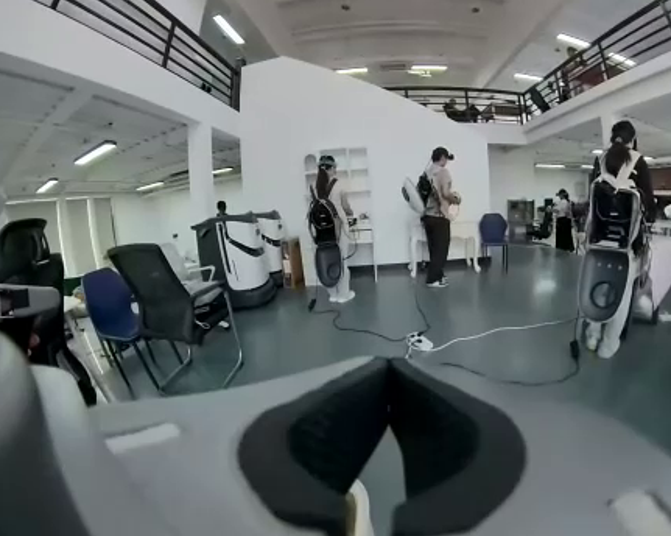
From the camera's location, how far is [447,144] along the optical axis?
308.5cm

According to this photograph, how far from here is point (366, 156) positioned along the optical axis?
3.256 metres

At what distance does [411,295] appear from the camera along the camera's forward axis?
262.3cm

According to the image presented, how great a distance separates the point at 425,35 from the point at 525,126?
3.997 m

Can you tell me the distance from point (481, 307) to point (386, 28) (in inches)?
285.24

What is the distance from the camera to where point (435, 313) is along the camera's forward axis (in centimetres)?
210.5

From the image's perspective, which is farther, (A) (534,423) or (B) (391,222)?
(B) (391,222)

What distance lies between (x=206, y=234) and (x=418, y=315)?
2.415 meters

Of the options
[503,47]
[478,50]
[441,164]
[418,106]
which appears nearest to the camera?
[441,164]

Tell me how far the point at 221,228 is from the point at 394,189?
2.399 metres

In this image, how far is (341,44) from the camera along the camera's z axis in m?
5.262

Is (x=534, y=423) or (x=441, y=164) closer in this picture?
(x=534, y=423)

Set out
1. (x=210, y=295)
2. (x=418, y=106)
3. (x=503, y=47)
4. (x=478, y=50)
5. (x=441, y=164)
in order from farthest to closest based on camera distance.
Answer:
1. (x=478, y=50)
2. (x=503, y=47)
3. (x=418, y=106)
4. (x=441, y=164)
5. (x=210, y=295)

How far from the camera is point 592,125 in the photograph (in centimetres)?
214.7

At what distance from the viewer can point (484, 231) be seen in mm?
3043

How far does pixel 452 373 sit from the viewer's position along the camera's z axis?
131.7 cm

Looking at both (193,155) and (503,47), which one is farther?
(503,47)

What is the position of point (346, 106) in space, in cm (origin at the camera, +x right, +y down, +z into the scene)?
(7.0, -244.0, 313.0)

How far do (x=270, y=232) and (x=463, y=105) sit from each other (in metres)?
5.318

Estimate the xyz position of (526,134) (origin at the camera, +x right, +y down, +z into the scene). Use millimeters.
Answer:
(4384, -3126, 3811)

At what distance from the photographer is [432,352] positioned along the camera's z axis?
1558mm

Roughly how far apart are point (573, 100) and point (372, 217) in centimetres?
415.7

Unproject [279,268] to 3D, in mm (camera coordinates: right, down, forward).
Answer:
(-812, 16, 3473)
